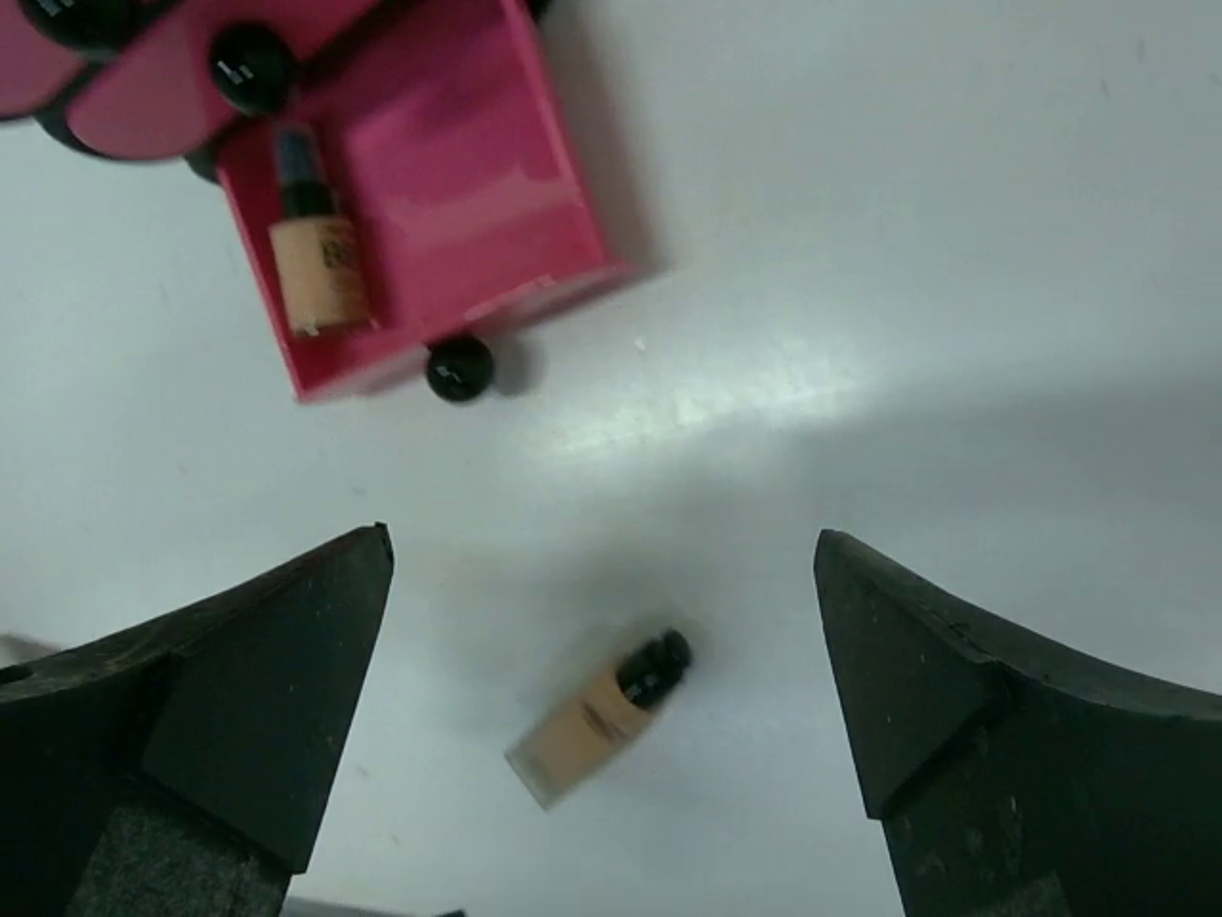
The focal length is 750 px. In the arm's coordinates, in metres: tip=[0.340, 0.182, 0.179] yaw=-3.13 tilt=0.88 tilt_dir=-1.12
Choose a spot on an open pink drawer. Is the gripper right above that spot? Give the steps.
Open pink drawer: at (478, 172)
Where the gripper would land: (806, 468)
Offset right in the picture ~ -0.149 m
Offset up in the picture ~ 0.128 m
Picture right, in the arm's axes = (cos(yaw), sin(yaw)) = (cos(-3.13), sin(-3.13)) = (-1.000, -0.012)
Picture up, in the arm's axes = (-sin(yaw), cos(yaw)) = (0.012, -1.000)
Move = offset right * picture right + offset up * picture up = -0.149 * (-1.000, -0.012) + 0.128 * (0.012, -1.000) = (0.151, -0.126) m
Goal = tip + move = (0.340, 0.182) + (0.151, -0.126) = (0.491, 0.056) m
Distance to move = sqrt(0.151**2 + (-0.126)**2) = 0.197 m
Lined up (within 0.02 m)? 0.197 >= 0.02, so no
